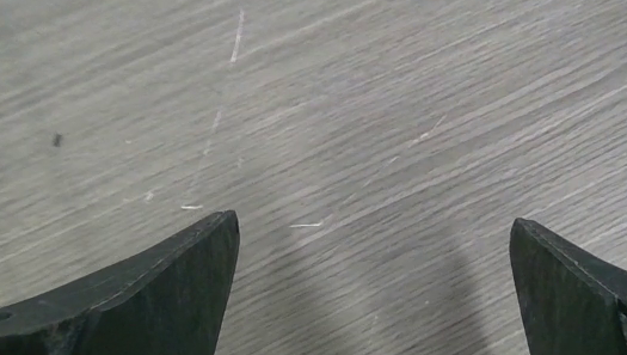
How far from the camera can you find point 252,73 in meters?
0.232

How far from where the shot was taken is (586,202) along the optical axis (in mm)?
190

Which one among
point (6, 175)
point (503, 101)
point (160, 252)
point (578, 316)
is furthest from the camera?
point (6, 175)

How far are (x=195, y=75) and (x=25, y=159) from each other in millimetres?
78

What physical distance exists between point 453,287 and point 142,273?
0.393 feet

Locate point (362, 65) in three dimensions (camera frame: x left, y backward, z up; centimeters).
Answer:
(-2.2, -22.6, 4.9)

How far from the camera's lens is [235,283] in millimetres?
201

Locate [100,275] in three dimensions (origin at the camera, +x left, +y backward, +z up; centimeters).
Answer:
(4.0, -10.5, -1.9)

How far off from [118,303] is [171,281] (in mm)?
21

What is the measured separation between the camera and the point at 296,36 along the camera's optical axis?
0.236 m

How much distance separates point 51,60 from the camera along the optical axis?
0.250 m

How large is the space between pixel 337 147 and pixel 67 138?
11.6 centimetres

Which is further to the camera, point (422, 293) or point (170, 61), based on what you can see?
point (170, 61)

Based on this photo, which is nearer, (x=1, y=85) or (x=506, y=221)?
(x=506, y=221)

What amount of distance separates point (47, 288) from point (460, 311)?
0.158 m

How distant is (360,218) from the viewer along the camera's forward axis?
7.96 inches

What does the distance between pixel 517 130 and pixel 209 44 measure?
14.1cm

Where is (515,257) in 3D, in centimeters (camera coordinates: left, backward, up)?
(-5.8, -14.1, -2.3)

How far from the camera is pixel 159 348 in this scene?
0.107 meters

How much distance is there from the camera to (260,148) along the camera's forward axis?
0.219 meters

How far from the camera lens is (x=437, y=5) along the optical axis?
0.231 meters

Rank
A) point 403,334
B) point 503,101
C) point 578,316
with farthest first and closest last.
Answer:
point 503,101 > point 403,334 > point 578,316

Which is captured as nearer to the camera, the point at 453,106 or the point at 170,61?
the point at 453,106
